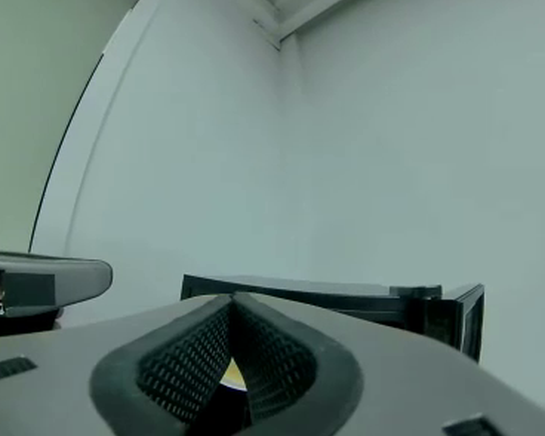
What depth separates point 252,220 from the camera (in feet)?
3.399

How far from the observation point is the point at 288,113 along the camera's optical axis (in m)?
1.283

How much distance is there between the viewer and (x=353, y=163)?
103.6cm

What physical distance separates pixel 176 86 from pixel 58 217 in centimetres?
67.3

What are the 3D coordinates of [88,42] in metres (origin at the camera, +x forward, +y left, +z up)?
(0.589, 0.803, 0.767)

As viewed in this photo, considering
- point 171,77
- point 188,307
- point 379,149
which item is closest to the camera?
point 188,307

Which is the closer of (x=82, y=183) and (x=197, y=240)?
(x=82, y=183)

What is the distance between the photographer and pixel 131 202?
24.74 inches

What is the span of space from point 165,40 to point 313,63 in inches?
37.75

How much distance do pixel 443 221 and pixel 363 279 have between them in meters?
0.389

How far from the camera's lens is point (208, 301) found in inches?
4.05

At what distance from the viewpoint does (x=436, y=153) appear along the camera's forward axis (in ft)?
2.624

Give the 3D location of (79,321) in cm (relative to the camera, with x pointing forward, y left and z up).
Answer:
(48.4, 54.1, -32.5)

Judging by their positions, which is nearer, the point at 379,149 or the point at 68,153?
the point at 68,153

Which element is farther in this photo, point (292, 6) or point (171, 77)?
point (292, 6)

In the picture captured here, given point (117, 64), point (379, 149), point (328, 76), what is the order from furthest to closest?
point (328, 76)
point (379, 149)
point (117, 64)

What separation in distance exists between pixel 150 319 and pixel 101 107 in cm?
79.4

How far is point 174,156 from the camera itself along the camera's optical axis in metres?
0.752

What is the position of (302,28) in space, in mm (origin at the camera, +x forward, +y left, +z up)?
(1345, -283, 1414)

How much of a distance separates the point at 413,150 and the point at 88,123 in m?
1.237

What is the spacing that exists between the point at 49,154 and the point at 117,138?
0.287 m

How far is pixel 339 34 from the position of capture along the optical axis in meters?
1.149

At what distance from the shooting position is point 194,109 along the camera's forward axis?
2.724 ft
